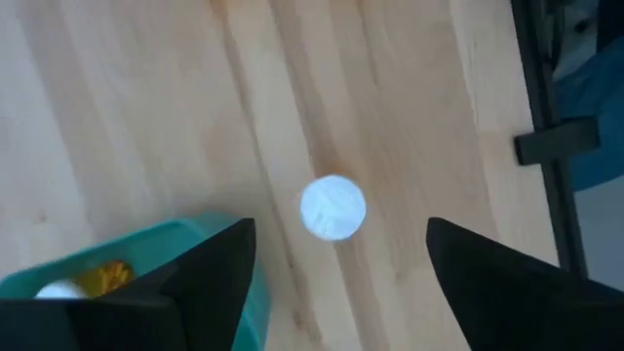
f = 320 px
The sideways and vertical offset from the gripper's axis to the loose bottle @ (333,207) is 0.3 cm right and 3.6 cm down.
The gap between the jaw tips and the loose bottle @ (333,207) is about 10.6 cm.
